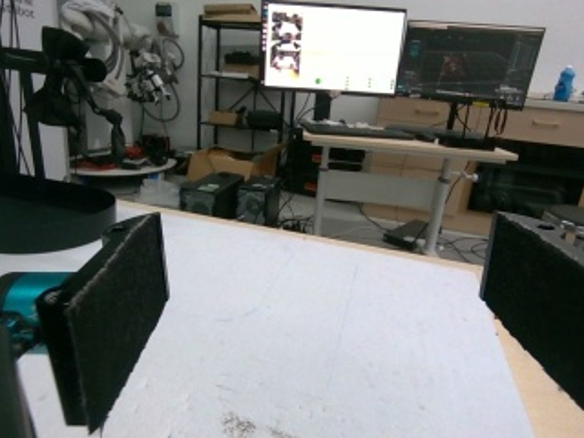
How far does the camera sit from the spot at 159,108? 349.3 cm
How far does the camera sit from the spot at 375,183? 194.4 cm
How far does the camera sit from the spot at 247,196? 186.7 cm
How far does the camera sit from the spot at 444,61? 173.6 cm
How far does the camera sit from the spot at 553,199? 239.8 cm
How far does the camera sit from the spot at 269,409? 23.1 cm
